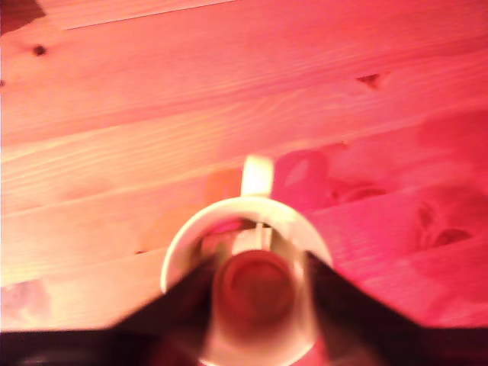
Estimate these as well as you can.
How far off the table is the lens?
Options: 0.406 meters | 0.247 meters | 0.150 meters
0.247 meters

